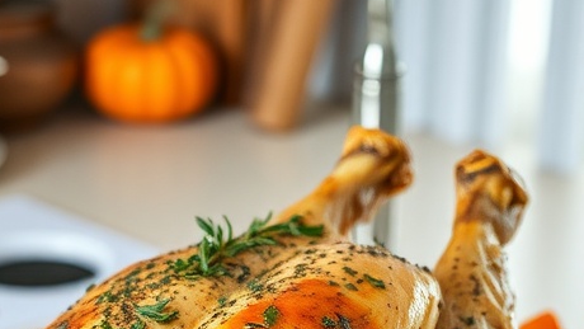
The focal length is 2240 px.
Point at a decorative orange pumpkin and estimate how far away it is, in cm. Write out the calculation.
Pixel: (150, 71)
Opposite edges: (83, 73), (219, 70)
Apparent span = √((219 − 83)² + (73 − 70)²) = 136 px
Real span ≈ 14.4 cm
Distance = focal length × real span / apparent span = 2240 × 14.4 / 136 = 237.2 cm
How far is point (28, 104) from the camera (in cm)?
232.1
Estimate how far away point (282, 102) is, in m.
2.365
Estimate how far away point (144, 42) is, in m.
2.385
